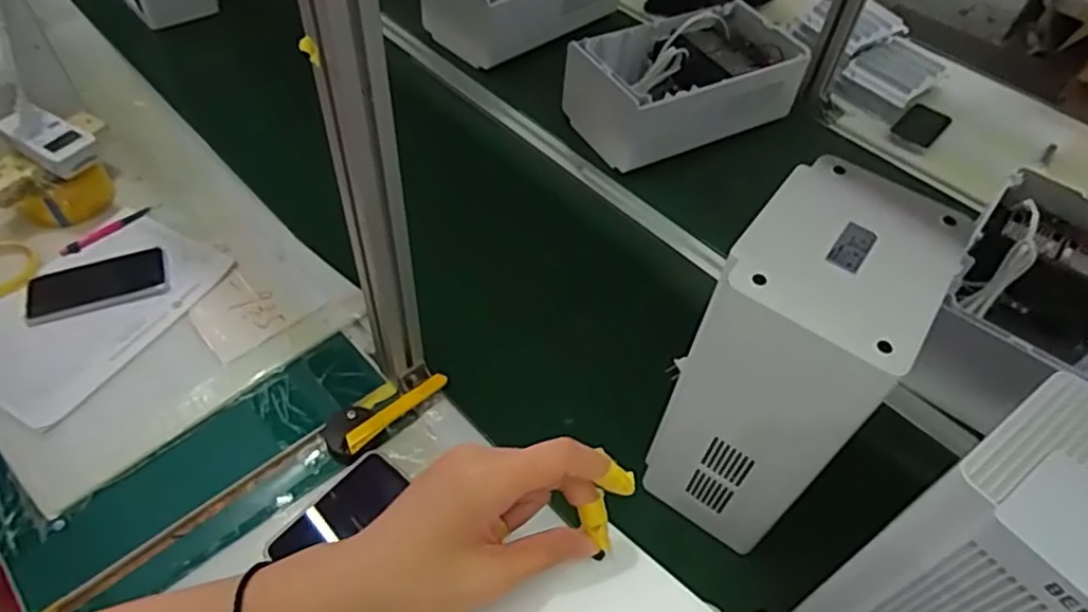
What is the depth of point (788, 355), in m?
0.578
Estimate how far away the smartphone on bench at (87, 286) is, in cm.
88.0
